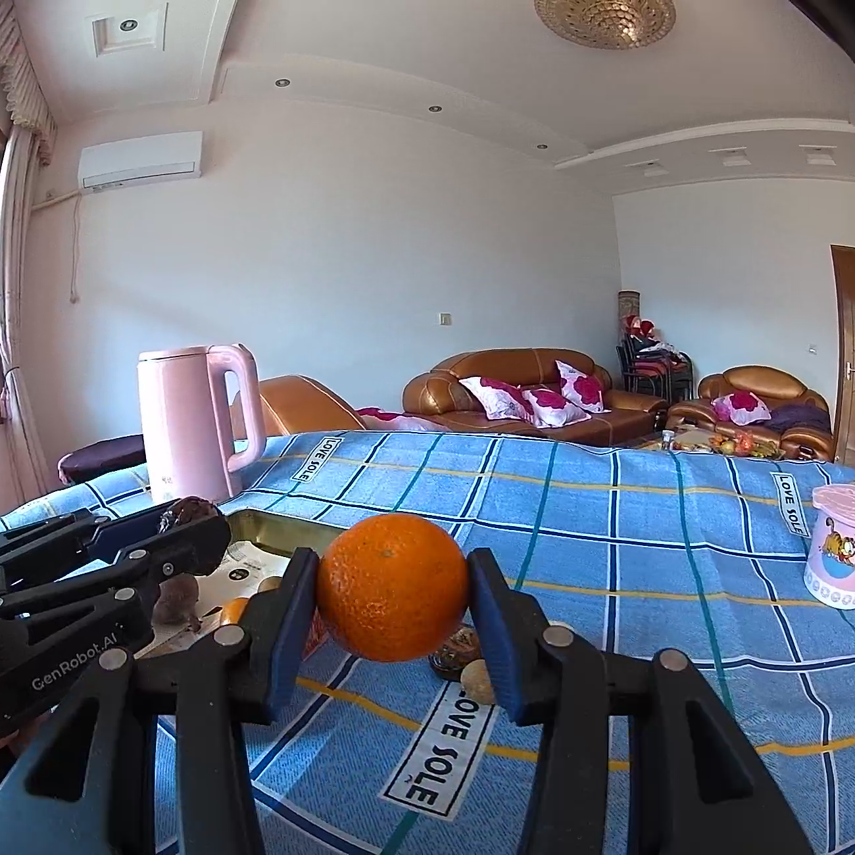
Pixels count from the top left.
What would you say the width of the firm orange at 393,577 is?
4.2 centimetres

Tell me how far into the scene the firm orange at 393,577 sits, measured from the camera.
10.1 centimetres

